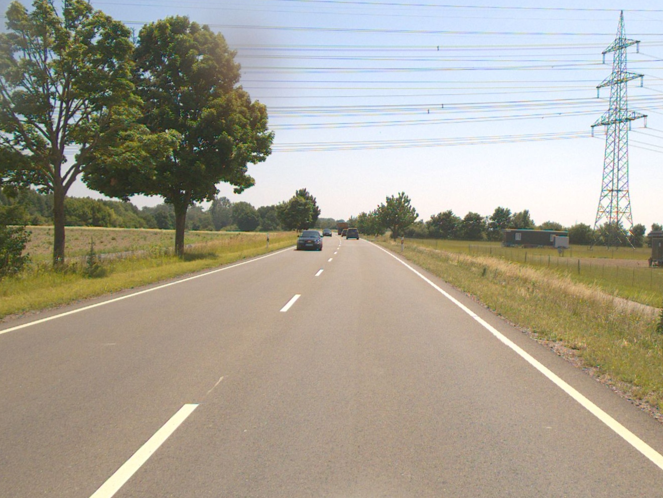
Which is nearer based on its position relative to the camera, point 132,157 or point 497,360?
point 497,360

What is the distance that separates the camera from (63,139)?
23975 millimetres

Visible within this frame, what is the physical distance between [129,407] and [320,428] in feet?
5.95

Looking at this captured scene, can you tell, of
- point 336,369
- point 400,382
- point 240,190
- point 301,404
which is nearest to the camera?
point 301,404

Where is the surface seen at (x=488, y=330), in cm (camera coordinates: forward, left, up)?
(1240, -242, -120)

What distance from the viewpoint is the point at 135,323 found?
43.0 ft

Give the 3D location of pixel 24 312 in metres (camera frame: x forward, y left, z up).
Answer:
(14.75, 5.40, -1.06)

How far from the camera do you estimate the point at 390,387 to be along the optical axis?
7935mm

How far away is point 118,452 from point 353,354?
4642 mm

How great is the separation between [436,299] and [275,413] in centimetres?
1147

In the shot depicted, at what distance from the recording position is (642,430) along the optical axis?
20.4 ft

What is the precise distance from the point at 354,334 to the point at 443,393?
171 inches

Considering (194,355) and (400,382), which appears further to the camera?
(194,355)

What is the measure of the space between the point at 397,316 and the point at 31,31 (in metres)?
14.6

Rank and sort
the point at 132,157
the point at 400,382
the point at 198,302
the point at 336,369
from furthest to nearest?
the point at 132,157 → the point at 198,302 → the point at 336,369 → the point at 400,382

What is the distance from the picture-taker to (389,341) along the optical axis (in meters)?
11.1

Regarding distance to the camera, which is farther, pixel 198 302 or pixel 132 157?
pixel 132 157

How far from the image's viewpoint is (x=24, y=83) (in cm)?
2262

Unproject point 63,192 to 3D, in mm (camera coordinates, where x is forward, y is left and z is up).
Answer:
(24627, 7905, 1609)

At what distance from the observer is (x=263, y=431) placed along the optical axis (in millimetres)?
6262

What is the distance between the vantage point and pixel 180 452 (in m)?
5.81

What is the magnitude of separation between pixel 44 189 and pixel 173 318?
13.1 meters

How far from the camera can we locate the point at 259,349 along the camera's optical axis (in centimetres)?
1032
